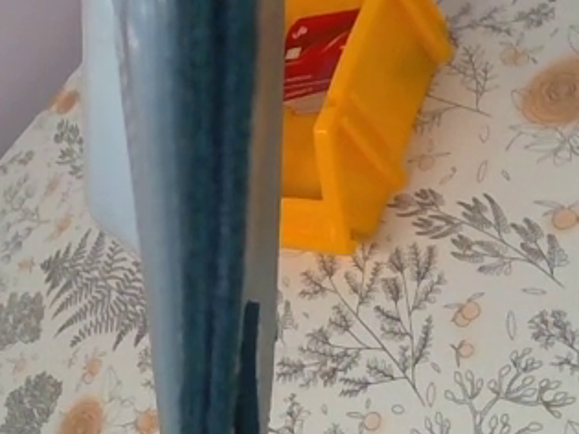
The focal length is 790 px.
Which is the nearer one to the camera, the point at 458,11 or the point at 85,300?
the point at 458,11

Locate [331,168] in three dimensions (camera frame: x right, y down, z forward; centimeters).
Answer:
(1.9, -2.4, 39.3)

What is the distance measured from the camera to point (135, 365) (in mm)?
488

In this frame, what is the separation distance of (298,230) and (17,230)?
0.332 metres

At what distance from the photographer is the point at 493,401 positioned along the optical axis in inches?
13.88

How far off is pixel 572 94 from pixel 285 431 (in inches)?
8.85

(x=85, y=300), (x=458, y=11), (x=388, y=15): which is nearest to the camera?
(x=388, y=15)

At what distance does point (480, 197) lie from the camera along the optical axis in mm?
416

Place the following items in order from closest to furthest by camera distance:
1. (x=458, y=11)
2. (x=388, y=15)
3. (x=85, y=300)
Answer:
1. (x=388, y=15)
2. (x=458, y=11)
3. (x=85, y=300)

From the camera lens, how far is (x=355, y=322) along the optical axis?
41.6 centimetres

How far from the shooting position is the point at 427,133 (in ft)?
1.511

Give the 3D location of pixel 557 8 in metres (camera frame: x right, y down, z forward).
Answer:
(0.146, -0.115, 0.459)

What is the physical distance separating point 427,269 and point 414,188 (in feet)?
0.177

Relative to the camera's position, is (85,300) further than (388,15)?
Yes

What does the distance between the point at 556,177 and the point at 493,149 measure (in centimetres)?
4.0

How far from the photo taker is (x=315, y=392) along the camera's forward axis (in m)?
0.405

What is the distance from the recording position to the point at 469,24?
49.1cm

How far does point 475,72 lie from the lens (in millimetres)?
465

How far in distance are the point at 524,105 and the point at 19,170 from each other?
0.467 m

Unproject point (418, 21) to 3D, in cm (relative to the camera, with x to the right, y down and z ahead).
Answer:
(6.9, -10.7, 44.7)

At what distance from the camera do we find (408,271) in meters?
0.416
